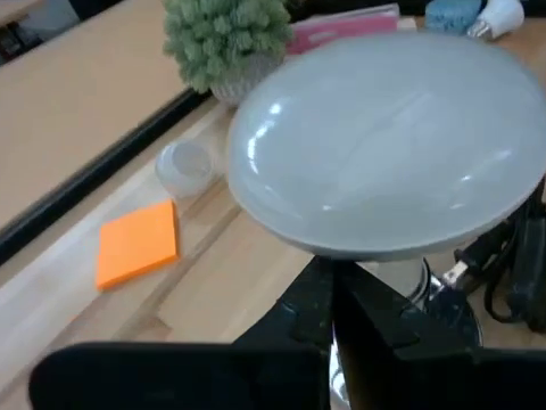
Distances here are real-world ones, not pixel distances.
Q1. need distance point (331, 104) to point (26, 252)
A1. Approximately 39.2 cm

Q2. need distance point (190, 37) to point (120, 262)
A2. Approximately 24.1 cm

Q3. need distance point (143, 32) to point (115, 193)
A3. Approximately 58.6 cm

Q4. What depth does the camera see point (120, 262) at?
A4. Approximately 32.8 cm

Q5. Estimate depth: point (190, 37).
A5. Approximately 39.2 cm

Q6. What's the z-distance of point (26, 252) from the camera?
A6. Approximately 38.7 cm

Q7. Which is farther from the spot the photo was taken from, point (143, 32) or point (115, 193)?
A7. Point (143, 32)

